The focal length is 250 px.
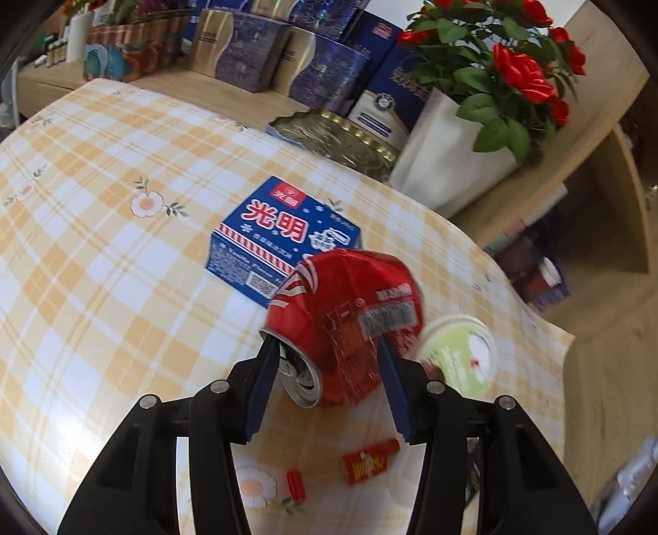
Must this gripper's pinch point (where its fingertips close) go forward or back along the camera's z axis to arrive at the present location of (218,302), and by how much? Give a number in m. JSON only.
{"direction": "forward", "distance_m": 0.028}

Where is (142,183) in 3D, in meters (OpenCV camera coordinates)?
(-0.165, -0.080, 0.171)

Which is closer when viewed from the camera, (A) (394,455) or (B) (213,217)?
(A) (394,455)

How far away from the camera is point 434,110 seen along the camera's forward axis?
0.276 m

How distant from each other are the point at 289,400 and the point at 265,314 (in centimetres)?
6.1

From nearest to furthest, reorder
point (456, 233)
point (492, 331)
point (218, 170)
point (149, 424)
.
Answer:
1. point (149, 424)
2. point (218, 170)
3. point (492, 331)
4. point (456, 233)

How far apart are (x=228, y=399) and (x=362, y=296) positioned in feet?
0.260

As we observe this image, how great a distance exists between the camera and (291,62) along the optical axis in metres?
0.385

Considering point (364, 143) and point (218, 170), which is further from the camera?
point (364, 143)

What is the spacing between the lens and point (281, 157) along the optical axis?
0.883 feet

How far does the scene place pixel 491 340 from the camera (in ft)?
0.558

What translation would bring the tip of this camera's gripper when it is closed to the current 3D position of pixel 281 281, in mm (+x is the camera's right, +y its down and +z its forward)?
(-28, -30, 22)

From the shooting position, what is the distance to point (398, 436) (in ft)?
0.530

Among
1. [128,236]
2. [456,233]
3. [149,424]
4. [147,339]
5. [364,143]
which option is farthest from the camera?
[364,143]

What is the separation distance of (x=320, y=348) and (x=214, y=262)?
0.096m

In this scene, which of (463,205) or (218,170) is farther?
(463,205)

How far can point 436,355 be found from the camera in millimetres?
167

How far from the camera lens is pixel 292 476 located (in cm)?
11.5

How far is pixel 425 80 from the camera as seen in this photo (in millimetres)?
245

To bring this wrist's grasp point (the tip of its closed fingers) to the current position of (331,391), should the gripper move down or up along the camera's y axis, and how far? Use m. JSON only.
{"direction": "down", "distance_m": 0.022}

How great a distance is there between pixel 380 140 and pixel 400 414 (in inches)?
22.03

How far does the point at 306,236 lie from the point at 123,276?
5.26 inches

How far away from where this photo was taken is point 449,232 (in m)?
0.347

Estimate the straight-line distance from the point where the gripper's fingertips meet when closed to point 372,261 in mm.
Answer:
49

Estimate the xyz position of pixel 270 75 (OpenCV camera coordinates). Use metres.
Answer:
(-0.119, -0.419, 0.404)

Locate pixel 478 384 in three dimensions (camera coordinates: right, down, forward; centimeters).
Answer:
(12.3, 9.0, 16.5)

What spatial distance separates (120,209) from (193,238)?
7.6 centimetres
